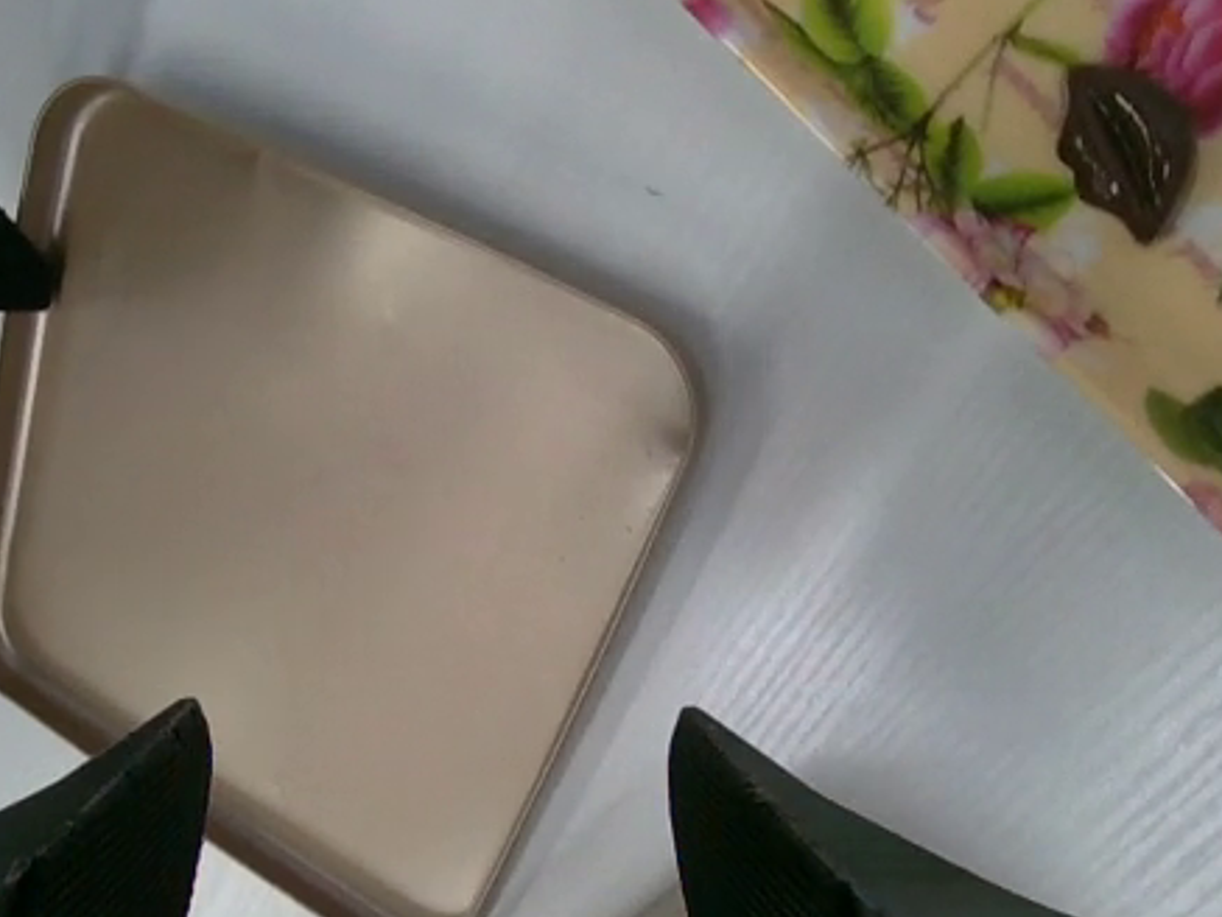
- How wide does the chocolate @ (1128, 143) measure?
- Roughly 2.2 centimetres
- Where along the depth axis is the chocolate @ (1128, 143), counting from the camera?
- Roughly 17.9 centimetres
